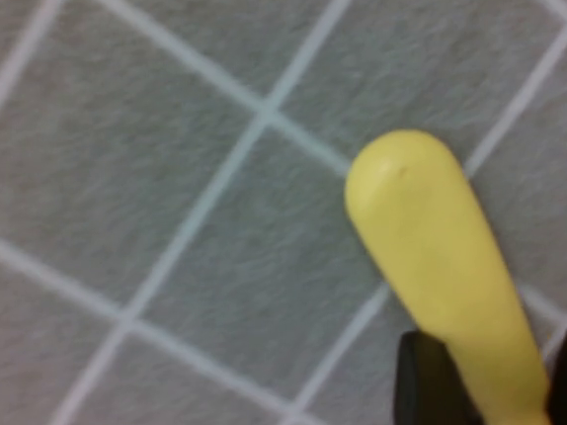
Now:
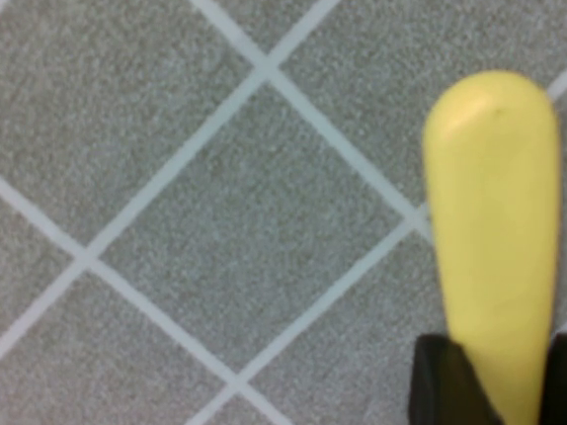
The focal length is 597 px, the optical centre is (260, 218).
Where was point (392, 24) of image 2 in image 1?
[46, 148]
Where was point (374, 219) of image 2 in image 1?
[86, 330]
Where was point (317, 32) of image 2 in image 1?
out of view
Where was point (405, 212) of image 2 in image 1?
[114, 318]
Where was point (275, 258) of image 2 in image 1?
out of view
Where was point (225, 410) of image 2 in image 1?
out of view
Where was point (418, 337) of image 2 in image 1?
on the gripper
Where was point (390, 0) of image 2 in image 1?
[37, 128]
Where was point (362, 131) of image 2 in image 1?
[47, 251]
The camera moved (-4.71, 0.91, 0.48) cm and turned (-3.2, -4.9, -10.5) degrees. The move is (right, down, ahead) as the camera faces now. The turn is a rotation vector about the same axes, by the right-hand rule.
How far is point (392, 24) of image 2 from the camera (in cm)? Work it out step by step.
Match in image 1: (46, 148)
Lens distortion: small
With the camera's turn undone = (46, 148) rotated by (3.2, 4.9, 10.5) degrees = (119, 84)
Shift in x = 119 − 392 = -273 px
Pixels from centre = 119 − 260 = -141 px
Depth = (focal length × move right − pixels from centre × move ahead) / shift = (597 × (-4.71) − (-141) × 0.48) / (-273) = (-2811.87 − (-67.68)) / (-273) = -2744.19 / (-273) = 10.1 cm
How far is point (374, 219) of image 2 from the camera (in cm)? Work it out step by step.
Match in image 1: (86, 330)
Lens distortion: small
With the camera's turn undone = (86, 330) rotated by (3.2, 4.9, 10.5) degrees = (127, 266)
Shift in x = 127 − 374 = -247 px
Pixels from centre = 127 − 260 = -133 px
Depth = (focal length × move right − pixels from centre × move ahead) / shift = (597 × (-4.71) − (-133) × 0.48) / (-247) = (-2811.87 − (-63.84)) / (-247) = -2748.03 / (-247) = 11.1 cm
